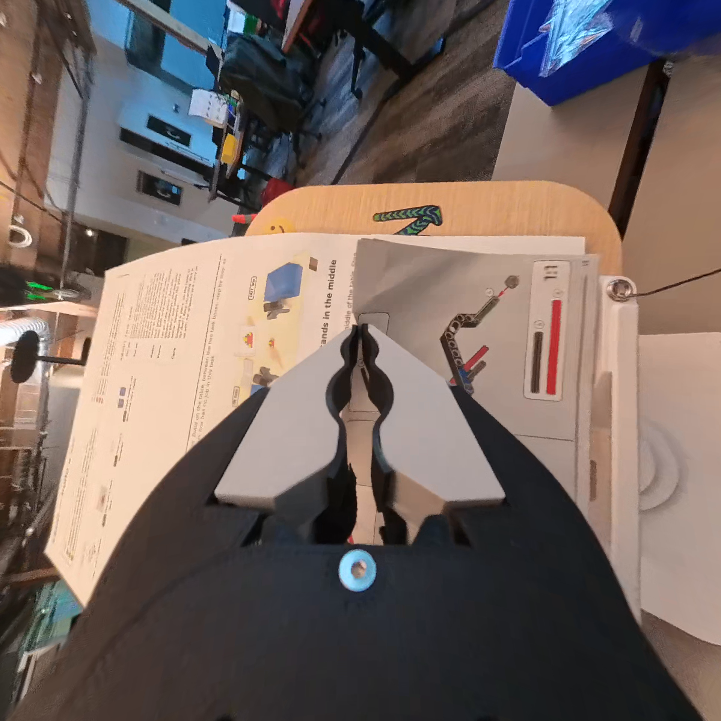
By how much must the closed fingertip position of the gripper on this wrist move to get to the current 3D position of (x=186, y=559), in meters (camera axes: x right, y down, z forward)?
(-0.031, 0.051, -0.098)

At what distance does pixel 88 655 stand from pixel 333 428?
0.05 m

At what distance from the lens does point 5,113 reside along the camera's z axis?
4020 mm

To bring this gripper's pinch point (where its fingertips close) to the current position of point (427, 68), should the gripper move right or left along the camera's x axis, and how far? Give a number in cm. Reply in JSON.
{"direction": "right", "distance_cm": 40.0}

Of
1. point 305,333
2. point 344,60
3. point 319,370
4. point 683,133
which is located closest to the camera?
point 319,370

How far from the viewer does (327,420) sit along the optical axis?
0.271 ft

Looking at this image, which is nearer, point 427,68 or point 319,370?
point 319,370

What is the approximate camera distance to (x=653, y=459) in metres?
0.25

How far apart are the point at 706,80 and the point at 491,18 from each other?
6.071ft

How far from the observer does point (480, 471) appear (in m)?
0.07

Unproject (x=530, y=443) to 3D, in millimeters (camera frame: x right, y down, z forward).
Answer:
(86, 42, 153)

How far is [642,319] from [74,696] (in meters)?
0.38

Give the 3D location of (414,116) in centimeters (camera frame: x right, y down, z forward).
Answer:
(33.0, -149.1, 185.0)

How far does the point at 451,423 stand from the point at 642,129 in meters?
0.42

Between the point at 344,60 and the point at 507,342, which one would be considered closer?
the point at 507,342

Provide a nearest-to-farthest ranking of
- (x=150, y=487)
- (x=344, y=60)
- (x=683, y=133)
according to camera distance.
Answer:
(x=150, y=487) < (x=683, y=133) < (x=344, y=60)

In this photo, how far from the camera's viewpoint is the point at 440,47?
168.6cm

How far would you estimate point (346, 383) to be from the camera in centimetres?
10.4

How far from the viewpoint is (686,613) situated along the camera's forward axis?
226 millimetres

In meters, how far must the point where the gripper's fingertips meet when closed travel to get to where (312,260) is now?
0.07

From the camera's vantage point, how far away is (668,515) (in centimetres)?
24.1

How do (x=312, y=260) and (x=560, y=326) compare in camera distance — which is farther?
(x=312, y=260)

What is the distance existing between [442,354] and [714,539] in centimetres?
25.8

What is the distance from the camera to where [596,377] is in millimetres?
147

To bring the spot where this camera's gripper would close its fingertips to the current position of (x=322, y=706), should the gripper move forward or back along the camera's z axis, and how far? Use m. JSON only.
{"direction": "back", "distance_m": 0.115}

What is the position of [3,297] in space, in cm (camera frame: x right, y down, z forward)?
(-461.6, -81.3, 390.8)

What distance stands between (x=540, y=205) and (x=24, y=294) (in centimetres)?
642.9
